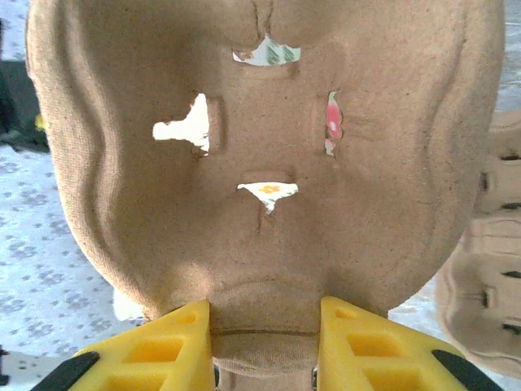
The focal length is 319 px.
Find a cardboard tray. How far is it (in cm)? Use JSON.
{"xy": [260, 146], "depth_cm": 11.4}
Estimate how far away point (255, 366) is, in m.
0.089
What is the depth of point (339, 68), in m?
0.102
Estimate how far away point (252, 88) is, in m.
0.108
